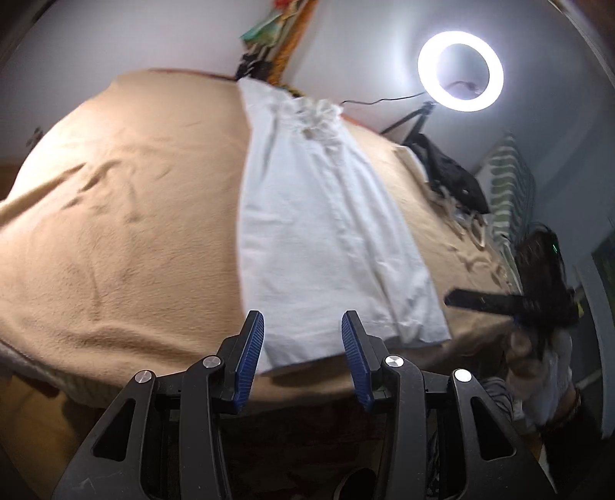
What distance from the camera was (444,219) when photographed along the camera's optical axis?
0.421 m

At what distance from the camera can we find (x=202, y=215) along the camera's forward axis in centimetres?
17.4

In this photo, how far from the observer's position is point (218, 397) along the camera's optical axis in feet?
0.204

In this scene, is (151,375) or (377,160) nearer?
(151,375)

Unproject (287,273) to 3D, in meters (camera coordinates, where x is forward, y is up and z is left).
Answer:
(0.167, -0.013, 0.011)

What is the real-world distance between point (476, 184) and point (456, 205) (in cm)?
14.5

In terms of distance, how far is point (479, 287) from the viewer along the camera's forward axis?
0.333 metres

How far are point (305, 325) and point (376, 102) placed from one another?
64.2 centimetres

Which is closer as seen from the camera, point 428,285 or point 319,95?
point 428,285

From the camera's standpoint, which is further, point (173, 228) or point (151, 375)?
point (173, 228)

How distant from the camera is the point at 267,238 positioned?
0.176m

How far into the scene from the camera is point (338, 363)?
150mm

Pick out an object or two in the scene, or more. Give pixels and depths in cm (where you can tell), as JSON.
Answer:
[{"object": "lit ring light", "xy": [460, 70]}, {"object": "tan blanket", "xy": [126, 231], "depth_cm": 13.4}, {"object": "white garment", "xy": [326, 231], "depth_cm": 21.2}]

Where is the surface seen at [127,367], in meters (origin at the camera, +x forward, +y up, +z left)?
(0.090, -0.061, 0.095)

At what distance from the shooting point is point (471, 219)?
472 mm

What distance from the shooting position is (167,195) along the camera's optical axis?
0.167 meters

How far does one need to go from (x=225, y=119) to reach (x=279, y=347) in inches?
11.56

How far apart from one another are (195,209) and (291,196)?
0.090m
